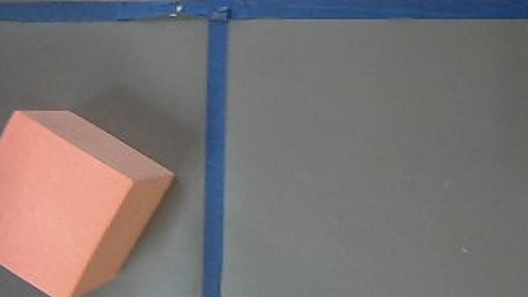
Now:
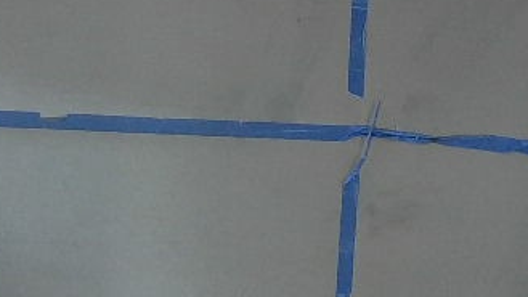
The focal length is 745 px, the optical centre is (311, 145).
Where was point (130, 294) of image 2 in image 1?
out of view
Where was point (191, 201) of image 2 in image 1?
out of view
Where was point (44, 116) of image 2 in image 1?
out of view
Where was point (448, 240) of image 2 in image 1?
out of view
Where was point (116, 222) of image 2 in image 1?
out of view
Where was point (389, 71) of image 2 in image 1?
out of view
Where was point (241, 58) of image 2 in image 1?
out of view
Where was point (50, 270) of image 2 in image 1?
out of view
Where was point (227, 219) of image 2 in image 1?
out of view
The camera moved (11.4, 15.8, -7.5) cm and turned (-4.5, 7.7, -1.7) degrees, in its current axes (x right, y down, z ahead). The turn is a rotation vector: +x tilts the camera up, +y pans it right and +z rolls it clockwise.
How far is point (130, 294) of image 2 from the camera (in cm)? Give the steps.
In image 1: out of view, so can't triangulate
Depth by eye ≈ 46.6 cm
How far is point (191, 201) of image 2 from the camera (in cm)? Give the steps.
In image 1: out of view, so can't triangulate
Depth by eye ≈ 46.1 cm
